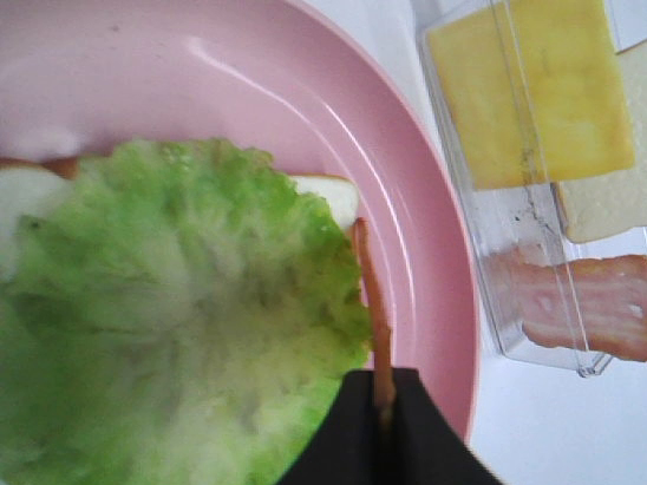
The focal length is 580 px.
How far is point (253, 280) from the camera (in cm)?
16.4
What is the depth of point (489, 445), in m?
0.304
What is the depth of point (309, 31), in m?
0.193
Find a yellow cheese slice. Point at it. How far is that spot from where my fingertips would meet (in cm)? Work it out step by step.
Where the fingertips would meet: at (375, 410), depth ≈ 12.1 cm
Yellow cheese slice: at (570, 77), depth ≈ 24.4 cm
Forward = object depth - fingertip depth = 24.4 - 12.1 = 12.3 cm
Right of the fingertips ≈ 8.1 cm
Down from the fingertips ≈ -10.7 cm
Straight-line distance = √(forward² + right² + down²) = √(12.3² + 8.1² + (-10.7)²) = 18.2 cm
